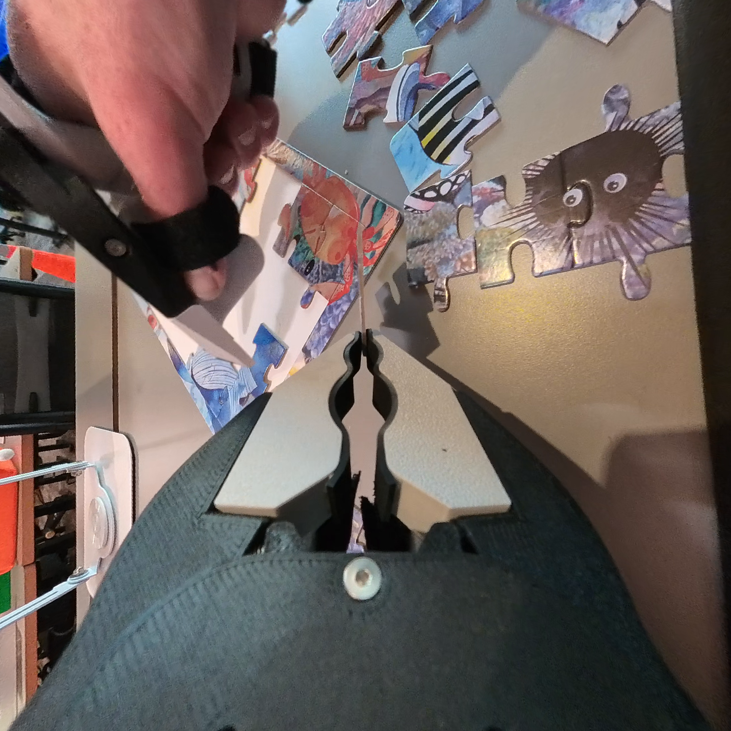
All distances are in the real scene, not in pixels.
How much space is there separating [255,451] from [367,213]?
5.67 inches

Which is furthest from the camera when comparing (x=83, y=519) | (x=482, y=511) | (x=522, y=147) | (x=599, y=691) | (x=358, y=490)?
(x=83, y=519)

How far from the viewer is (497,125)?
0.438ft

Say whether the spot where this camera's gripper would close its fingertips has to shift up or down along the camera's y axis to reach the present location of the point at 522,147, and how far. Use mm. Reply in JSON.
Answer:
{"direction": "up", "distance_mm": 75}

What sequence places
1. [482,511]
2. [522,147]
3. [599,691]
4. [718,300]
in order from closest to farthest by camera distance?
[599,691]
[482,511]
[718,300]
[522,147]

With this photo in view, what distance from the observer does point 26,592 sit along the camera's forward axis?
1.141 metres

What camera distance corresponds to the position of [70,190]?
0.099 m

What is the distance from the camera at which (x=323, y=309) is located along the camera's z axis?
18.8 centimetres

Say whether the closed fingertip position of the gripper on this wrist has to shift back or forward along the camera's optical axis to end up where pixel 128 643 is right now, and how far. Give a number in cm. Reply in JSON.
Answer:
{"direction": "back", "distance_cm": 10.9}

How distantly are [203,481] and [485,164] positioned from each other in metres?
0.161

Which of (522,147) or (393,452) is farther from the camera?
(522,147)

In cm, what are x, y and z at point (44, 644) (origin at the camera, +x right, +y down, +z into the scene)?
(-126.7, 110.1, 121.1)

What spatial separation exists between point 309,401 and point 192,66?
11.2 cm

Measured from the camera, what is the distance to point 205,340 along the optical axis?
6.40 inches

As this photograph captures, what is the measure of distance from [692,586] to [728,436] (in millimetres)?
50

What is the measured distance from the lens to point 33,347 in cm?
105.8

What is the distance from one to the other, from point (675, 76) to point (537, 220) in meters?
0.055

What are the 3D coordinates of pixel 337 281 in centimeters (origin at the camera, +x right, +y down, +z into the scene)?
(-1.6, -5.0, 18.2)

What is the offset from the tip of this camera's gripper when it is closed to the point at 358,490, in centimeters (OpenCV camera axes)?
(-0.4, 8.6, 2.1)

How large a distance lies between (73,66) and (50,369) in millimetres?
1443

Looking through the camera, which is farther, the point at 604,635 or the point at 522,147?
the point at 522,147

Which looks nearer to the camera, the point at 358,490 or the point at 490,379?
the point at 490,379

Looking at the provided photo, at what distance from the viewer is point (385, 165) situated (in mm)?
165

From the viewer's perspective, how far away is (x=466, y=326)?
0.140m

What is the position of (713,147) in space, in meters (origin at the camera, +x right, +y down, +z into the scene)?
(0.103, -0.065, 0.091)

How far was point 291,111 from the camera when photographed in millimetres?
206

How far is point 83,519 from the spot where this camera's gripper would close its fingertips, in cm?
55.6
